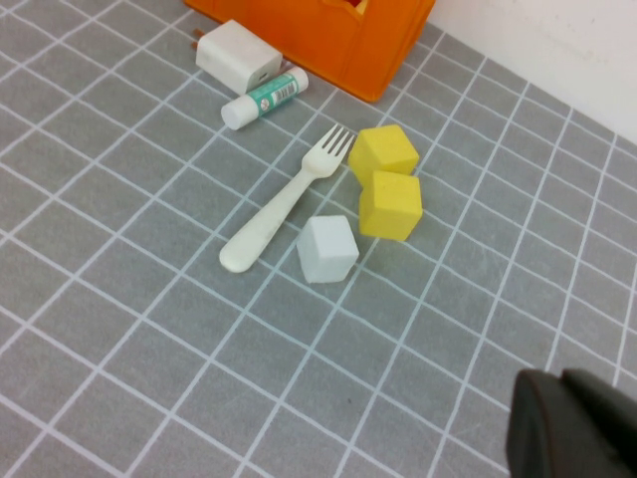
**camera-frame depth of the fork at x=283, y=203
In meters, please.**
0.419 m

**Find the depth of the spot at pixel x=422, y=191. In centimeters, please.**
47.7 cm

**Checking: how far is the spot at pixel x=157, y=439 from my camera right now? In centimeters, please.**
32.3 cm

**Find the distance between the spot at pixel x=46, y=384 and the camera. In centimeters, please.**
32.3 cm

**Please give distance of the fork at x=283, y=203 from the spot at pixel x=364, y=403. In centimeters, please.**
14.6 cm

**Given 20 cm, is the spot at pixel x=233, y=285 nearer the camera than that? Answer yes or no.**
No

